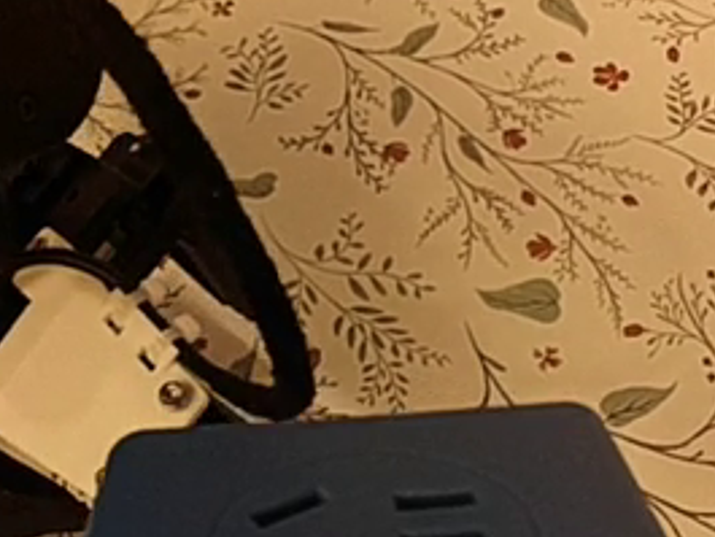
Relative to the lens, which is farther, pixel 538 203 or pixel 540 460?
pixel 538 203

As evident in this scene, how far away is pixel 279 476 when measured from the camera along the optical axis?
9.1 cm

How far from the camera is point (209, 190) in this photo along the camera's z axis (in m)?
0.264

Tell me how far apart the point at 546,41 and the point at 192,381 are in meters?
0.286

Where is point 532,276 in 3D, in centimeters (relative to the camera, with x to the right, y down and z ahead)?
(7.2, 0.3, 37.5)

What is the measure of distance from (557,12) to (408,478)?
39.2cm

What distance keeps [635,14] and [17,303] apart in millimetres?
333

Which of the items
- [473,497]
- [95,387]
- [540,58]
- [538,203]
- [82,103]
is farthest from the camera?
[540,58]

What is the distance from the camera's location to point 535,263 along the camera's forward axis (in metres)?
0.378

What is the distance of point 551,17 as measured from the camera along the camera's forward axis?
438mm

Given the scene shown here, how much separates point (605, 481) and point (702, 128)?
35.3 centimetres

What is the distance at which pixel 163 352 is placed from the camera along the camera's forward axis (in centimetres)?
21.9

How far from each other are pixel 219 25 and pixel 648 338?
25.7cm

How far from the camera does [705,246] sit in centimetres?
37.5

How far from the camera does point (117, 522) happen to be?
85 mm

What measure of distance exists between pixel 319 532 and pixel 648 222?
1.081 ft

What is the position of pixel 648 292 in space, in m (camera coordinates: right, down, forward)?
(0.120, 0.009, 0.368)

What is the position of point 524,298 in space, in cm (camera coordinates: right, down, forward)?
(6.8, 1.2, 37.1)

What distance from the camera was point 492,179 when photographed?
1.305 feet

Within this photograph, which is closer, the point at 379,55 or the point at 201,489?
the point at 201,489

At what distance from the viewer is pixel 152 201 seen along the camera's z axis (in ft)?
0.858

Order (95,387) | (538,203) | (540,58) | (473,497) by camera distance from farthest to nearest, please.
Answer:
1. (540,58)
2. (538,203)
3. (95,387)
4. (473,497)

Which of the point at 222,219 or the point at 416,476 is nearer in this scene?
the point at 416,476
